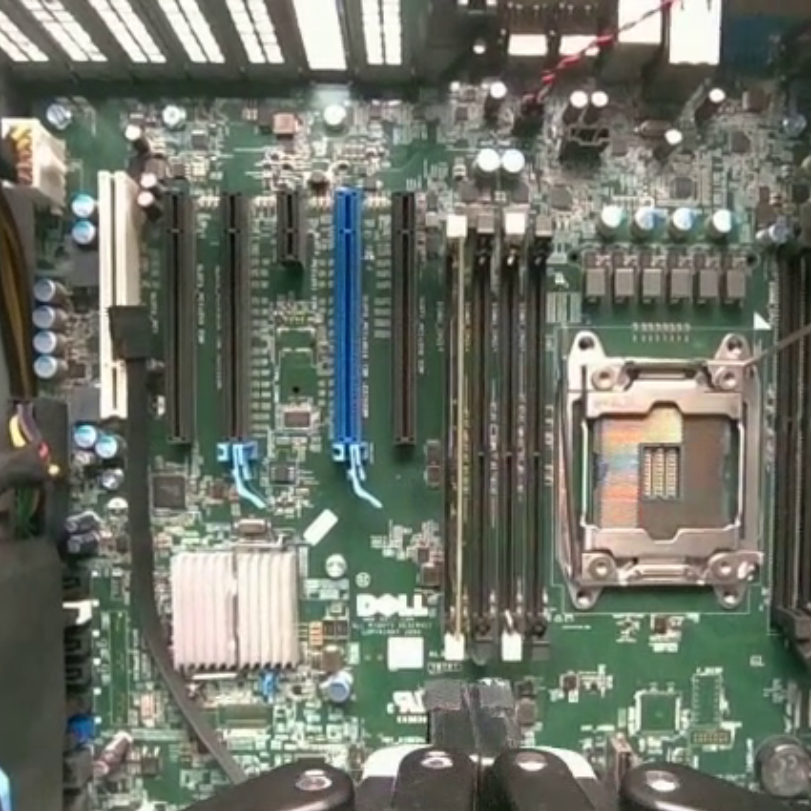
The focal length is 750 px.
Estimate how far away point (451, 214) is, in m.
0.278
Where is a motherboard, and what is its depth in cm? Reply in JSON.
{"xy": [474, 434], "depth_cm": 27.9}
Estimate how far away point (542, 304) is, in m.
0.275
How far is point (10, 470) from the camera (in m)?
0.218
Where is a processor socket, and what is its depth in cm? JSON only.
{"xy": [661, 468], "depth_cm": 28.1}
